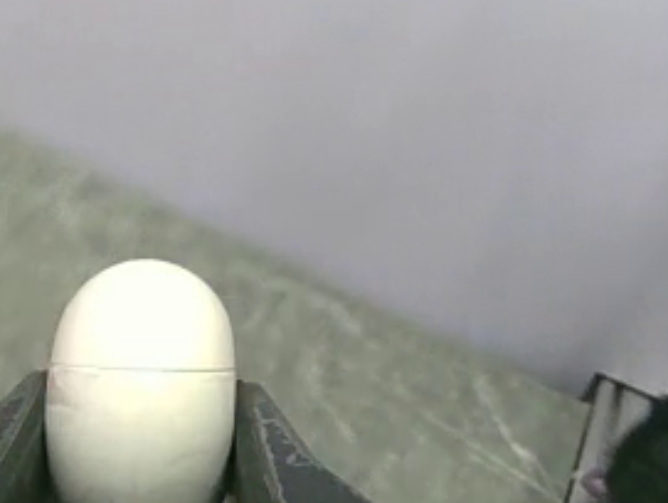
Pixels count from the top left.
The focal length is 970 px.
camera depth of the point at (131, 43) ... 35 inches
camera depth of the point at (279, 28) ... 33 inches
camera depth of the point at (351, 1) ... 32 inches
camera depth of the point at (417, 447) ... 26 inches
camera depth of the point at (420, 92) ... 32 inches
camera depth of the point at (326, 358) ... 29 inches
